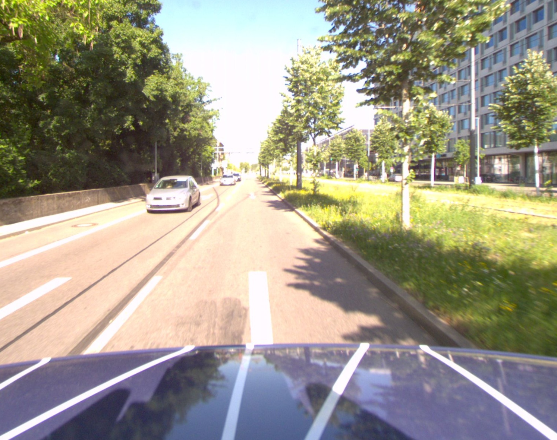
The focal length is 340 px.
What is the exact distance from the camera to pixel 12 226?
32.5 feet

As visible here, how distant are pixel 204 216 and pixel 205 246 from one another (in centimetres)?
520

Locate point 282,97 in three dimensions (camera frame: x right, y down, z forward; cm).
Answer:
(11, -574, 1544)

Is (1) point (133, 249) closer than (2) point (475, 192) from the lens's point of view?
Yes

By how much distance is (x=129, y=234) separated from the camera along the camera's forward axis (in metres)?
9.35

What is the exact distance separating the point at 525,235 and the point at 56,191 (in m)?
17.2

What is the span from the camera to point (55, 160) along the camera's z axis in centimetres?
1526

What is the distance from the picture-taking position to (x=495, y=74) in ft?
161

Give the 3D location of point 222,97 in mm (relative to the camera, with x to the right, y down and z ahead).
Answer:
(-8044, -17109, 45323)

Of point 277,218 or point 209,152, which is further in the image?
point 209,152

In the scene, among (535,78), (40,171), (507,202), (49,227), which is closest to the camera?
(49,227)

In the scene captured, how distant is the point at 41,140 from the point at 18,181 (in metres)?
8.22

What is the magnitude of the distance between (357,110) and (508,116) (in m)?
15.3

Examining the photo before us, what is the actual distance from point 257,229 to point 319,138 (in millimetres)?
8138

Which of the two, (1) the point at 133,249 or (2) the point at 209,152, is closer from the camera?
(1) the point at 133,249

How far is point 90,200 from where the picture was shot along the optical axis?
1486cm

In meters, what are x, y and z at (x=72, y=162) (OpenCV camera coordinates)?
(-10.17, -2.81, 15.65)

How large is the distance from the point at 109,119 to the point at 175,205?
322 inches

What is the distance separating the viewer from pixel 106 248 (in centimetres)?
771

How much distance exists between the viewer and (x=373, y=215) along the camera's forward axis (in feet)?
33.4

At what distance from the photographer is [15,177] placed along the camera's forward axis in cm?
1119

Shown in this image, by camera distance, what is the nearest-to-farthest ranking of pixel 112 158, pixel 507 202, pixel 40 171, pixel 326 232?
pixel 326 232, pixel 40 171, pixel 507 202, pixel 112 158

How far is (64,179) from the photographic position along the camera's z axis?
15.0 metres
